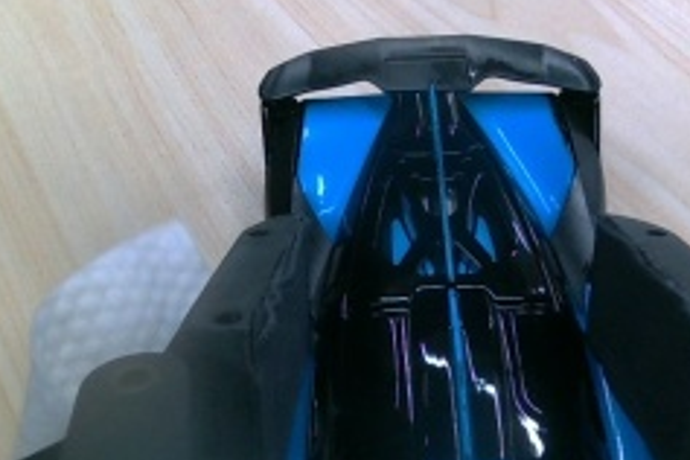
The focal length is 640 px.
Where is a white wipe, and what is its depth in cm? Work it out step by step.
Pixel: (112, 315)
Opposite edges: (28, 389), (193, 246)
Size in the image = sqrt((193 - 28)^2 + (389 - 246)^2) = 218 px
Actual size: about 4.3 cm
Distance from the camera = focal length * actual size / size in the image = 640 * 4.3 / 218 = 12.6 cm
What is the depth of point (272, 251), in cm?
8.4
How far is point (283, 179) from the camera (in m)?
0.11
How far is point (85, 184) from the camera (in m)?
0.16
